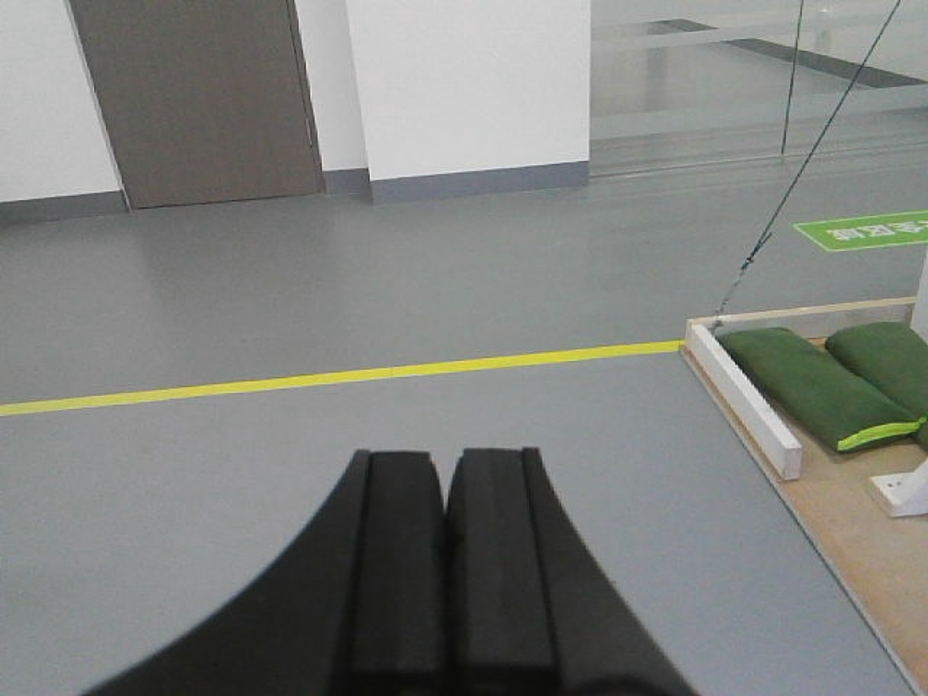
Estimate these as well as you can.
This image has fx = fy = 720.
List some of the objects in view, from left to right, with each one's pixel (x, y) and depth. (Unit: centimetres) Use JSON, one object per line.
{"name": "gray door", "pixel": [202, 100], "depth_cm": 312.6}
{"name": "green fabric bag", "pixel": [846, 412], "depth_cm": 139.0}
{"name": "wooden board", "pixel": [880, 558], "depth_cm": 116.7}
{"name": "green fabric bag", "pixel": [889, 355], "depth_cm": 155.0}

